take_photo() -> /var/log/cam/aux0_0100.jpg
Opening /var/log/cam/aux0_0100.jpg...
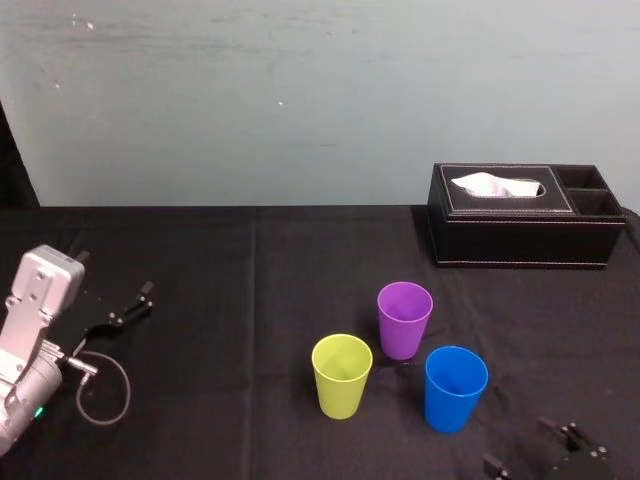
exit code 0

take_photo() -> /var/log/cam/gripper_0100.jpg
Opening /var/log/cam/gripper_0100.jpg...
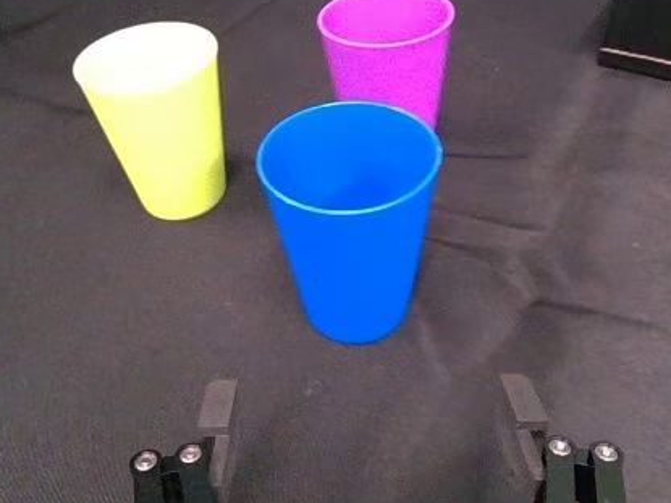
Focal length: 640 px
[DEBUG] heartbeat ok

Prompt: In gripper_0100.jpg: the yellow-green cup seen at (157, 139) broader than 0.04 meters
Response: yes

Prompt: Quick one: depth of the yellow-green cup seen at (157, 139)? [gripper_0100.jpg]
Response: 0.281 meters

